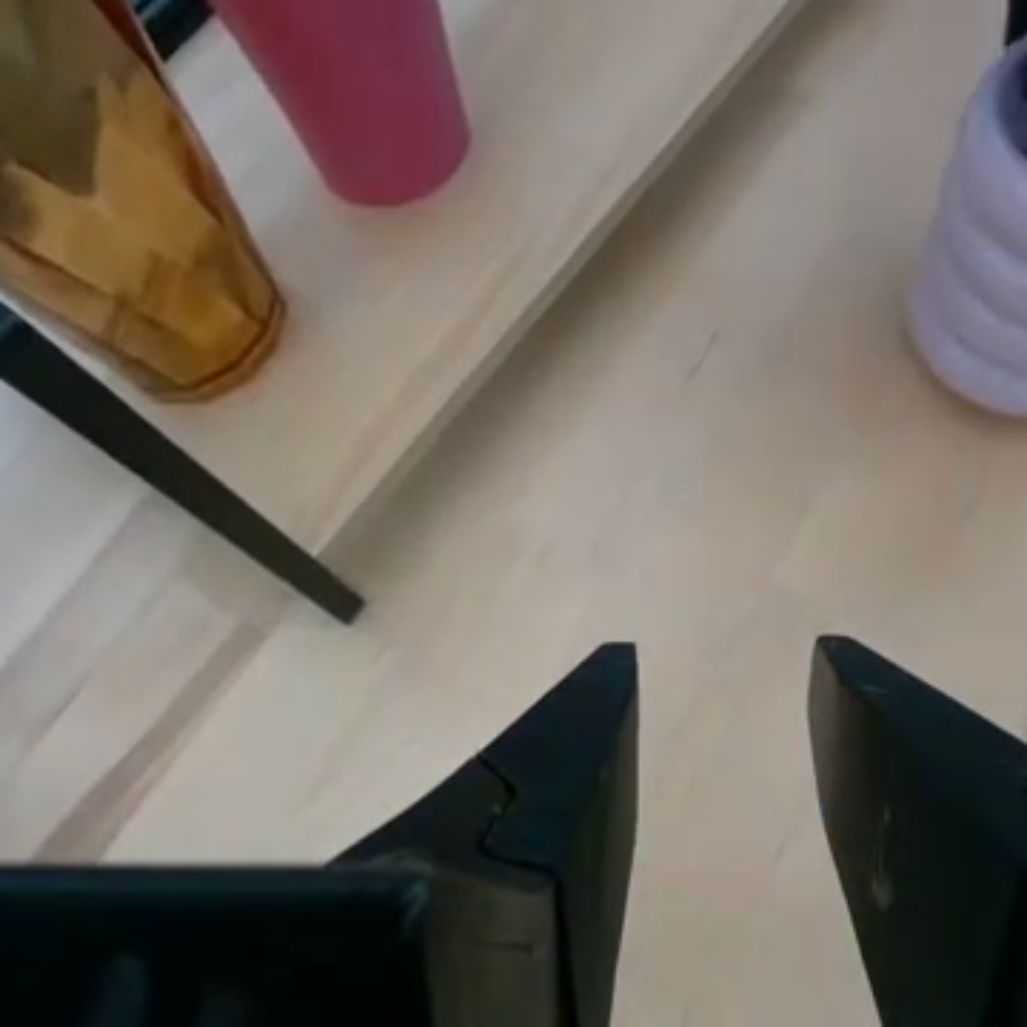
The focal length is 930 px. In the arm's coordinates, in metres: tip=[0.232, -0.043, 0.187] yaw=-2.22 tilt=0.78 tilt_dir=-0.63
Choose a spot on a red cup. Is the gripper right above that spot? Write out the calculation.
Red cup: at (346, 55)
Going straight down, the gripper lands at: (668, 849)
Offset right in the picture: about -0.095 m
Offset up in the picture: about 0.218 m
Picture right, in the arm's axes = (cos(yaw), sin(yaw)) = (cos(-2.22), sin(-2.22)) = (-0.605, -0.797)
Picture up, in the arm's axes = (-sin(yaw), cos(yaw)) = (0.797, -0.605)
Move = offset right * picture right + offset up * picture up = -0.095 * (-0.605, -0.797) + 0.218 * (0.797, -0.605) = (0.231, -0.056) m
Goal = tip + move = (0.232, -0.043) + (0.231, -0.056) = (0.463, -0.099) m
Distance to move = sqrt(0.231^2 + (-0.056)^2) = 0.238 m
Lined up (within 0.02 m)? 0.238 >= 0.02, so no
